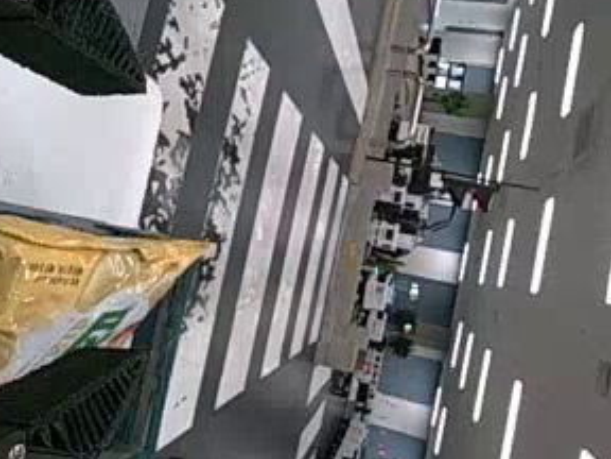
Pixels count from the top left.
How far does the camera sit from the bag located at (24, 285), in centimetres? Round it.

about 21 centimetres

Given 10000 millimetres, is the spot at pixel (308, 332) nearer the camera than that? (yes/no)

yes

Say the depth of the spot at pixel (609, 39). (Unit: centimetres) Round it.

about 490 centimetres

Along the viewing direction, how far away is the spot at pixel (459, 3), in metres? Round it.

about 13.17 metres

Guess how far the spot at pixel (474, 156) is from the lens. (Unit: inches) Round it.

about 537 inches

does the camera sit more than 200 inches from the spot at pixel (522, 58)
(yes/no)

yes

